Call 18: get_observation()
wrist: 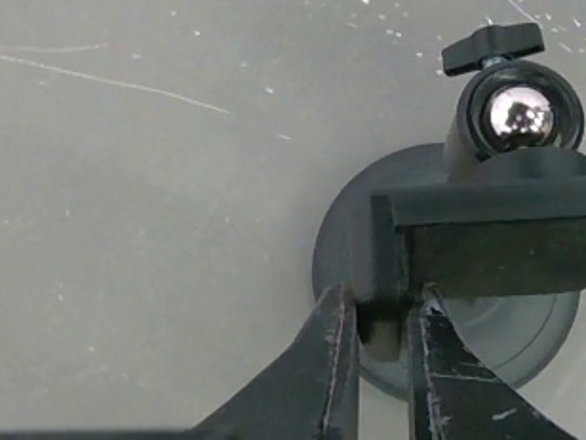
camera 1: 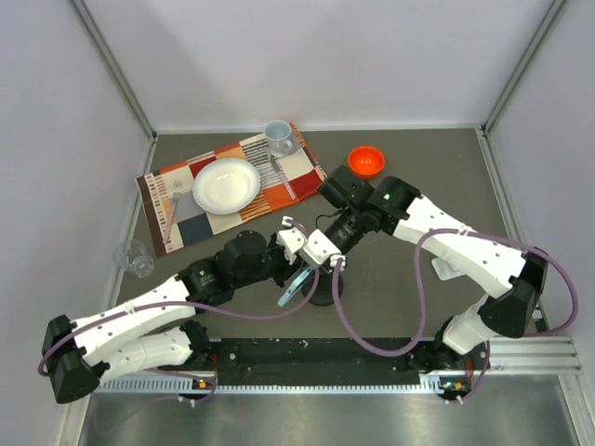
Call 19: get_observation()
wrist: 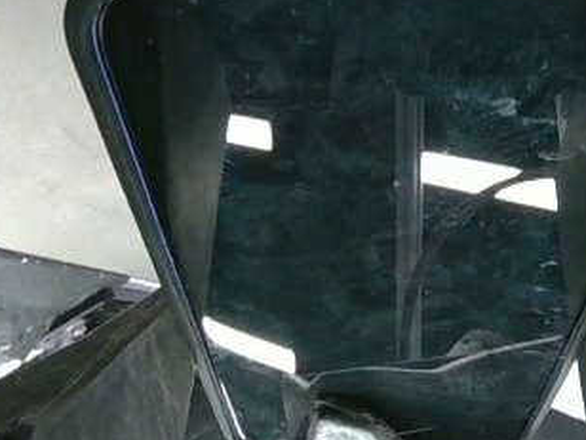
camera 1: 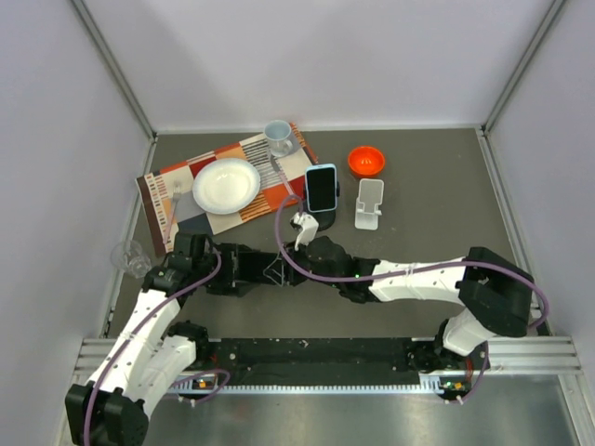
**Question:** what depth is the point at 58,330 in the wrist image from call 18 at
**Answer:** 13 inches

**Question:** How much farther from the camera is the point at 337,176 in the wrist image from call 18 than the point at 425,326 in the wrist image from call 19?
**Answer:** 8 inches

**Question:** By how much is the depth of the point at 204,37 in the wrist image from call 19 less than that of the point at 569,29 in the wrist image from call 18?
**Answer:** 10 inches

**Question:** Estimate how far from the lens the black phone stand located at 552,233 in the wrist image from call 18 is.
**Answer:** 5 inches

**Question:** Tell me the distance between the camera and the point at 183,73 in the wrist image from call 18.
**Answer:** 14 inches

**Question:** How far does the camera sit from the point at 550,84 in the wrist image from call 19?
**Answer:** 3 inches

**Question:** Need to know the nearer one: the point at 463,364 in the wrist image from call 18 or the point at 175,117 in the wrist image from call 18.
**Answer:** the point at 463,364 in the wrist image from call 18

